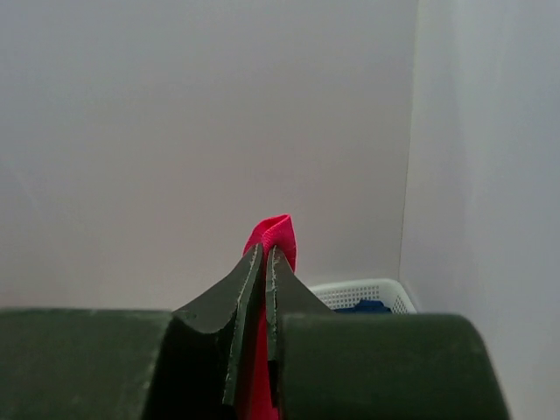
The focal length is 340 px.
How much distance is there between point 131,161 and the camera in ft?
2.299

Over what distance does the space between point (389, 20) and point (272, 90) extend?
236mm

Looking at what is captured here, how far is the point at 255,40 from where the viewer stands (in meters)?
0.596

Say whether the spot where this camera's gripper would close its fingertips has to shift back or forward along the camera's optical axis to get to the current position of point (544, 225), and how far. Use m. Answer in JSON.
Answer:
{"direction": "forward", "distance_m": 0.231}

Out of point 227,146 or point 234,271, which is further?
point 227,146

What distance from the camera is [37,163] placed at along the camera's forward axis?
690 millimetres

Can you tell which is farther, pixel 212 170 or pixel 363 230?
pixel 363 230

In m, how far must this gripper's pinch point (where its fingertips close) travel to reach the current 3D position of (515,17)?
0.424

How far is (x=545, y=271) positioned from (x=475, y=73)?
26.9 cm

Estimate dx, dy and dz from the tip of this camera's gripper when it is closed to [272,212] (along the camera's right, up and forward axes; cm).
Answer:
(-1.1, 2.3, 63.2)

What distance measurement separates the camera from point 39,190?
72.1 centimetres

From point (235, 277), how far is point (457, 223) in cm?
55.7

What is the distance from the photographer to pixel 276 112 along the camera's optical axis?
2.183ft

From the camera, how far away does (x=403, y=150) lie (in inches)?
28.30

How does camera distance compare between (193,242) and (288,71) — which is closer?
(288,71)

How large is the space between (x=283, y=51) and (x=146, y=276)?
0.613 meters

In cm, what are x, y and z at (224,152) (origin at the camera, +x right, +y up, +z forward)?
(-11.4, 12.8, 70.3)

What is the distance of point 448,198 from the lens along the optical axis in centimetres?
58.2

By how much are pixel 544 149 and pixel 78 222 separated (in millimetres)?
847

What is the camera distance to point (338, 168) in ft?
2.402

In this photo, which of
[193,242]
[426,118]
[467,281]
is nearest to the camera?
[467,281]

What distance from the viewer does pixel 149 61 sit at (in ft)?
1.984

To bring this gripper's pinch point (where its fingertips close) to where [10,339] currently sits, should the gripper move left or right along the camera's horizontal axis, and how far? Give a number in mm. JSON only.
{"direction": "left", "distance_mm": 20}

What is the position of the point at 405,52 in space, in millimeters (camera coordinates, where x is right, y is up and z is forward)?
(228, 297, 619)

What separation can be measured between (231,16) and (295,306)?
0.613m

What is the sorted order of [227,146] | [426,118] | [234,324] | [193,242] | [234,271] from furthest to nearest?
[193,242] > [227,146] > [426,118] > [234,271] > [234,324]

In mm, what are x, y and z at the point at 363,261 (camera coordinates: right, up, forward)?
(209, -116, 862)
